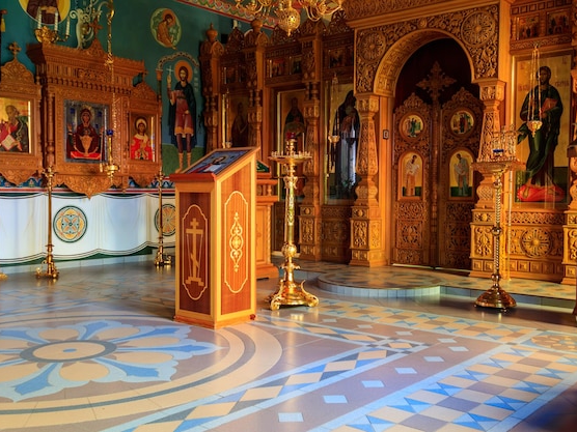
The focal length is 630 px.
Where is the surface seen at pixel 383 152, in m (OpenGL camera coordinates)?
(1.43, 0.96, -9.51)

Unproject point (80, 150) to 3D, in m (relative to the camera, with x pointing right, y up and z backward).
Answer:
(-3.25, 1.02, -9.90)

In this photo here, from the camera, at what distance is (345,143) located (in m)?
9.97

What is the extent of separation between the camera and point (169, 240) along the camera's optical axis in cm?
1129

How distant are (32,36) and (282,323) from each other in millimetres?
6421

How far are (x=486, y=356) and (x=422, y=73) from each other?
572 centimetres

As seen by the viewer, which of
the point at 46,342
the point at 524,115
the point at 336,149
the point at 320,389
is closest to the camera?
the point at 320,389

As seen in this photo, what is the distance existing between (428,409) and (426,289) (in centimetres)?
408

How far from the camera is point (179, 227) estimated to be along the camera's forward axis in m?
5.68

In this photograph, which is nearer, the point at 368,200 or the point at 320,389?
the point at 320,389

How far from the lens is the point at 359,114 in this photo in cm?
946

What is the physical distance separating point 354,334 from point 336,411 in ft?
6.28

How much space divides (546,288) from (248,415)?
5.02 m

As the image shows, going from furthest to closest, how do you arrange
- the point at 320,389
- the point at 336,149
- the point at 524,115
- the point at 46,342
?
the point at 336,149, the point at 524,115, the point at 46,342, the point at 320,389

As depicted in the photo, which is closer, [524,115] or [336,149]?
[524,115]

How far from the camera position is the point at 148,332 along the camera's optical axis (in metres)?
5.30

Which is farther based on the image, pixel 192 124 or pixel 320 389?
pixel 192 124

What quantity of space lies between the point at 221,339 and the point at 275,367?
906 millimetres

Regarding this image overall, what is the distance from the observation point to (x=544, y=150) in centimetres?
798

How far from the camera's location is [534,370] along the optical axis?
4.22m

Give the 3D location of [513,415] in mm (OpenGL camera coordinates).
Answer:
(1193, -1063, -3334)

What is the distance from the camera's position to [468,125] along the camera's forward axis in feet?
29.0

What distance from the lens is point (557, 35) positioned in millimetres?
7761
